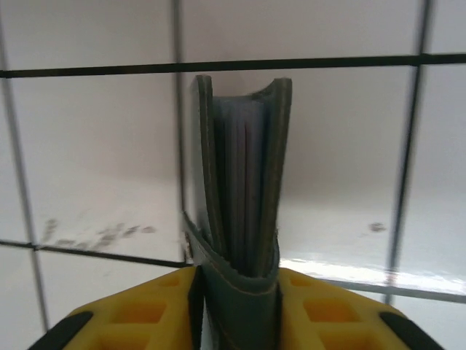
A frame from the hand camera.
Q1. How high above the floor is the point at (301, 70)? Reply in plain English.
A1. It's 0.0 inches up.

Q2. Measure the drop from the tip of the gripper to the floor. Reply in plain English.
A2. I'd estimate 1.9 inches.

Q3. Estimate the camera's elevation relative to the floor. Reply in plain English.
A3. It's 5.1 inches up.

